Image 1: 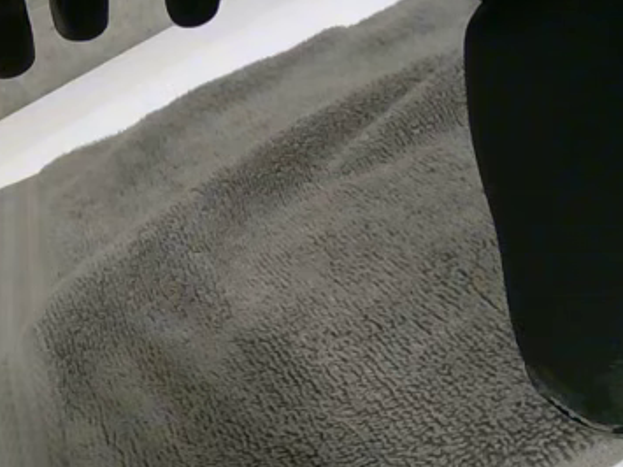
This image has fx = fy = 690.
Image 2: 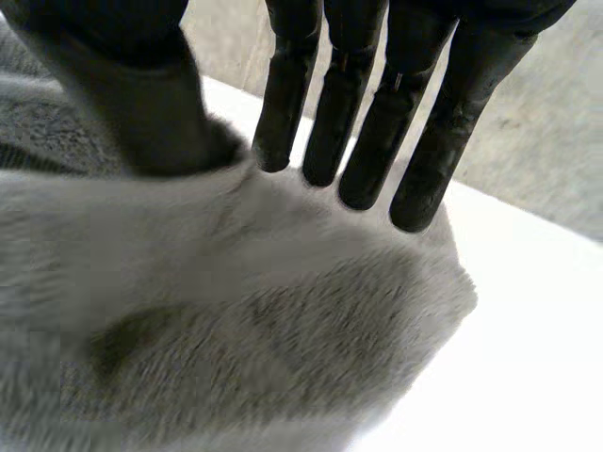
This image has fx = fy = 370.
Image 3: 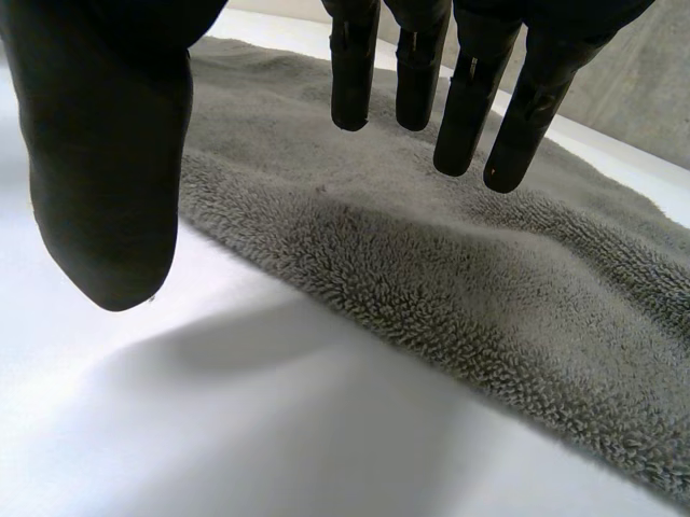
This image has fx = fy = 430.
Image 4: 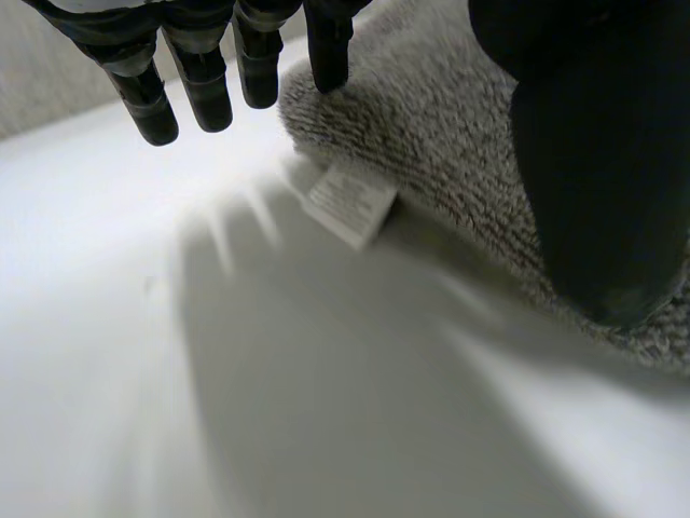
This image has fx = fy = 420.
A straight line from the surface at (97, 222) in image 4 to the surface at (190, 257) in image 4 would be 0.11m long.
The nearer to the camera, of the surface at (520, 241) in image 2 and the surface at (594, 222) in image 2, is the surface at (520, 241) in image 2.
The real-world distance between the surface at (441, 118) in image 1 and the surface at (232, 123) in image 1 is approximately 0.14m.
